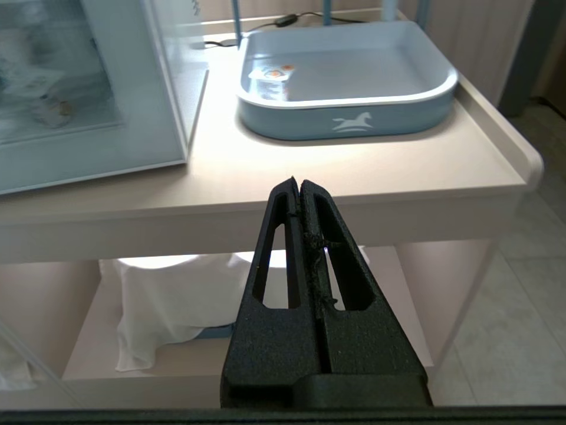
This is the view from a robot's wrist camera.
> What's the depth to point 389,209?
48.6 centimetres
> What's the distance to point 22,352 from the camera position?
73.1 centimetres
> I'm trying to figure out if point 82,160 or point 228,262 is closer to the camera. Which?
point 82,160
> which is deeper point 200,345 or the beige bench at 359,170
point 200,345
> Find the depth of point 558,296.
137.1 centimetres
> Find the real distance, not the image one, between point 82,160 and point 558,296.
156.0 centimetres
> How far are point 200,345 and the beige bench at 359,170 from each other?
57.7 centimetres
